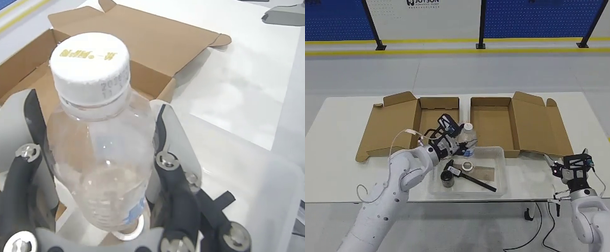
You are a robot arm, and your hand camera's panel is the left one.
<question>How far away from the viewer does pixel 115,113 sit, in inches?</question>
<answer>3.7 in</answer>
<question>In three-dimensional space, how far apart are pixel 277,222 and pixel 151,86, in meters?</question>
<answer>0.270 m</answer>
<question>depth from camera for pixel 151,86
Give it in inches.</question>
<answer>16.4 in</answer>
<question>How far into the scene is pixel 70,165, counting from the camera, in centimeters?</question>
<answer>10.0 cm</answer>
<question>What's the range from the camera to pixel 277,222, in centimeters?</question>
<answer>26.3 cm</answer>
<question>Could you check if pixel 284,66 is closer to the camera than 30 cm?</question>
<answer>no</answer>
